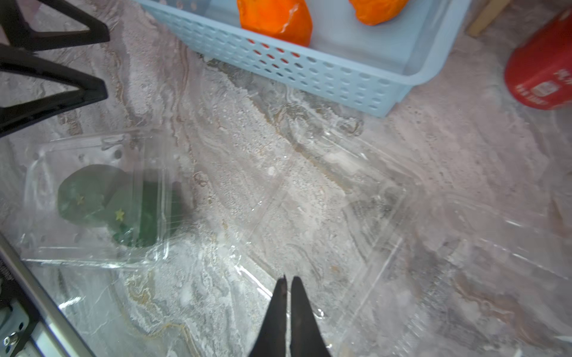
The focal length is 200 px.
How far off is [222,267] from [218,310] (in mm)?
44

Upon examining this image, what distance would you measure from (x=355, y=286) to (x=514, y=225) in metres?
0.15

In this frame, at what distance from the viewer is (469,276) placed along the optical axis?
0.18 m

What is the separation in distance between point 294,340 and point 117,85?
39.4 cm

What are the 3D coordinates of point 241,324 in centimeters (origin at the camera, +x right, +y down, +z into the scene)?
(-4.9, 15.3, 22.0)

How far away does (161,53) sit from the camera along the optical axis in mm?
291

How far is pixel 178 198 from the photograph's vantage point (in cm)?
25.6

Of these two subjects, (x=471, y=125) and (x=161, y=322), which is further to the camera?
(x=161, y=322)

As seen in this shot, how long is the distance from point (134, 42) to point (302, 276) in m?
0.39

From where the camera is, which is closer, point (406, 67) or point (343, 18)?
point (406, 67)

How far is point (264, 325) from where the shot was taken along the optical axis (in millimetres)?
68

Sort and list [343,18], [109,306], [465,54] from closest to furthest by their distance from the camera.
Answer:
[465,54]
[343,18]
[109,306]

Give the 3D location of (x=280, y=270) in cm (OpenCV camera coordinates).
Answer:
(-0.6, 9.6, 21.8)

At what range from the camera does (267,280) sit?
220 millimetres

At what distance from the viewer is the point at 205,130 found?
26.0 cm

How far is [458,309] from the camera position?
179 millimetres

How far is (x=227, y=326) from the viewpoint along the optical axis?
0.732 ft

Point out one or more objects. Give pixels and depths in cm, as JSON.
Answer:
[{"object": "empty container", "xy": [356, 197], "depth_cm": 20.9}]
